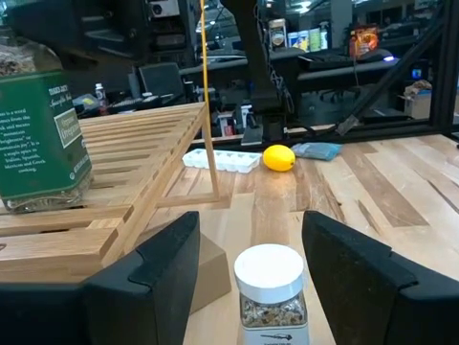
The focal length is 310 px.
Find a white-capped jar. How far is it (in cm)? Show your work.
Location: (268, 267)
Endpoints: (240, 298), (302, 293)
Apparent size = √((302 − 240)² + (298 − 293)²) = 62 px
Physical size ≈ 4.0 cm
Depth = focal length × physical size / apparent size = 310 × 4.0 / 62 = 20.0 cm
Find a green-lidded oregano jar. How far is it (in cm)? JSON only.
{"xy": [5, 72], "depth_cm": 14.4}
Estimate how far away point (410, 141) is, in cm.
67.6
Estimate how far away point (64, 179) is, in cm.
16.6
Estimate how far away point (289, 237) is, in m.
0.411
